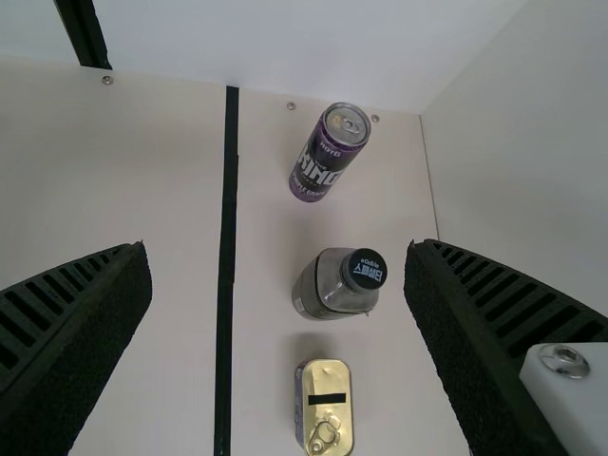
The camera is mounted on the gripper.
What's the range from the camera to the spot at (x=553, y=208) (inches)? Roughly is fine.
15in from the camera.
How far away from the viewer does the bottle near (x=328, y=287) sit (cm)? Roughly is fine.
36cm from the camera.
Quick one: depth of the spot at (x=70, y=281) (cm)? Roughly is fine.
9cm or so.
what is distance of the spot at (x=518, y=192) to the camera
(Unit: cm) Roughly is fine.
Roughly 43cm.
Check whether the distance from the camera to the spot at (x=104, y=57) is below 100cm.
Yes
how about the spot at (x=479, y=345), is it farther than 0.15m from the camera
No
